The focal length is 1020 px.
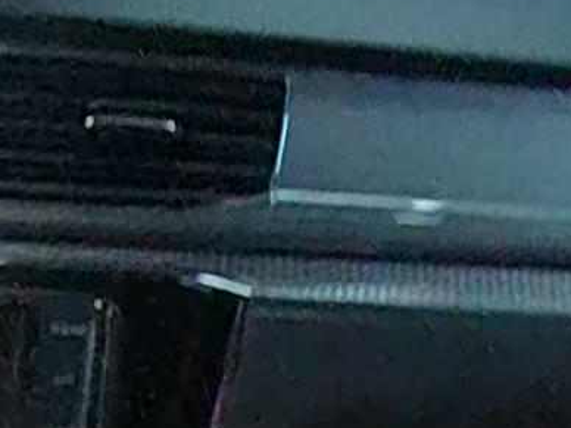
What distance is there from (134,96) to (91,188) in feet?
0.122

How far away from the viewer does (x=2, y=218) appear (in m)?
0.373

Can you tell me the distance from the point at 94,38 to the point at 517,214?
0.571 feet

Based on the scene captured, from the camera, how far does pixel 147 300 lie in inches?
14.48

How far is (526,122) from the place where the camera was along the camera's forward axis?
1.316 ft

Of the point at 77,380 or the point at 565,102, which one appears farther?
the point at 565,102

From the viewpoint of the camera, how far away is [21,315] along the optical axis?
367 millimetres

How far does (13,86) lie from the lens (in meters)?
0.374

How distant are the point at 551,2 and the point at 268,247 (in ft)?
0.883

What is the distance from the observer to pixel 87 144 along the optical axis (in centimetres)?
37.4

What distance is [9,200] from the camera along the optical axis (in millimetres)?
372

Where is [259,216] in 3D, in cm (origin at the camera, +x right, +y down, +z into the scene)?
(-0.9, 0.1, 37.8)

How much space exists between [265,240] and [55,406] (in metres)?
0.094

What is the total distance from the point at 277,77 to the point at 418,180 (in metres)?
0.067

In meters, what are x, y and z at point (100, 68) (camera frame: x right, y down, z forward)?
(-0.068, -0.054, 0.376)

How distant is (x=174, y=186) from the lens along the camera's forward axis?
0.377 meters

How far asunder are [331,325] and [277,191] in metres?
0.053

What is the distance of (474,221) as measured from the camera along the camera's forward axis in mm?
392

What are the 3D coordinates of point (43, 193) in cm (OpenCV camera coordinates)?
(-8.7, -0.8, 37.2)
